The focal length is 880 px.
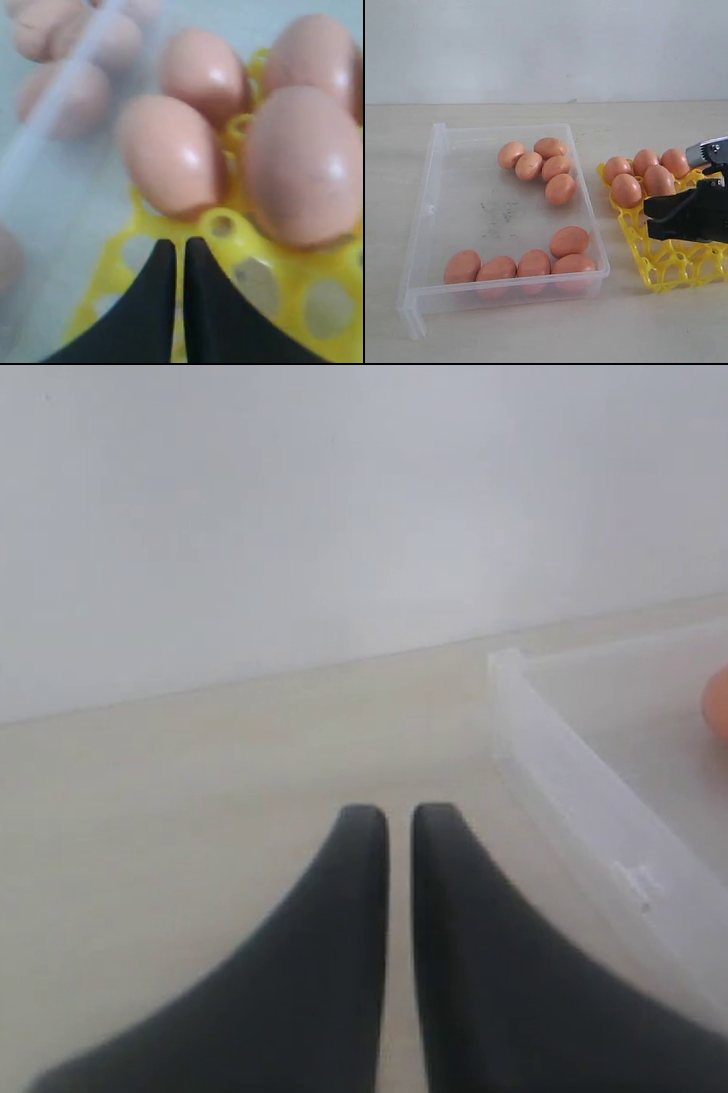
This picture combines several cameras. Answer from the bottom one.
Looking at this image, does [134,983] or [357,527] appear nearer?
[134,983]

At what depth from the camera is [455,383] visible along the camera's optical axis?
0.577 metres

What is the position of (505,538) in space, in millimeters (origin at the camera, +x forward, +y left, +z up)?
(644, -106, 142)

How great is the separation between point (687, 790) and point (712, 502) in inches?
11.77

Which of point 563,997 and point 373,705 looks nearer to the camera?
point 563,997

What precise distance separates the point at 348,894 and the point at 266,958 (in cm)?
1.5

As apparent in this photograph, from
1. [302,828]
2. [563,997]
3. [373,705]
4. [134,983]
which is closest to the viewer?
[563,997]

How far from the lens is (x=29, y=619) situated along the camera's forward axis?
2.026 feet

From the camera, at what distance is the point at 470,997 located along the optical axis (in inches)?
2.88

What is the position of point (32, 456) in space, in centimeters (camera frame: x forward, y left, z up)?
(56.1, 21.0, 17.3)

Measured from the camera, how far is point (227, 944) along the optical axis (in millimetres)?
427

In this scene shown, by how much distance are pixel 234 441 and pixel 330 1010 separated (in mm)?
553

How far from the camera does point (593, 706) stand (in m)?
0.511

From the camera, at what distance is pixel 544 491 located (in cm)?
62.9

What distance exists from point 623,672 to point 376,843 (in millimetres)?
432

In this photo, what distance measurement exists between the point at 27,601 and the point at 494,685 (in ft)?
1.084

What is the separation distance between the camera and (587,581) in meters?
0.675

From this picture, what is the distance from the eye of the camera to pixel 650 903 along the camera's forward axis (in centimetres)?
36.7

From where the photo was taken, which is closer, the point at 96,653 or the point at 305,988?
the point at 305,988

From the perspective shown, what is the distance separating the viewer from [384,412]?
1.903 ft

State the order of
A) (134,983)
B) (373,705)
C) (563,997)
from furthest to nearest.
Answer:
(373,705) > (134,983) > (563,997)

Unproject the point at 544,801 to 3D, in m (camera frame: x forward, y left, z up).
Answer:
(0.468, -0.096, -0.038)

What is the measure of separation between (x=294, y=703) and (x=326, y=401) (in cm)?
21.0
